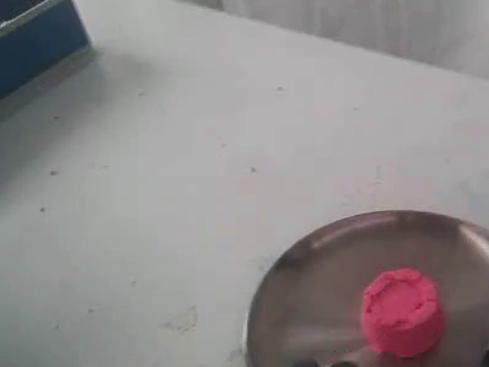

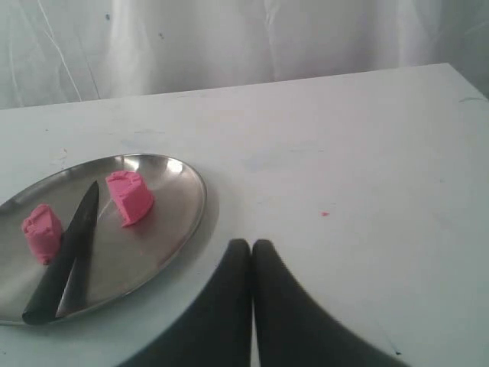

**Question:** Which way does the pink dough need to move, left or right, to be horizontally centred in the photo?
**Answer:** Right

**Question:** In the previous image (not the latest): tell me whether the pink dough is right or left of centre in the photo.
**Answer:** Right

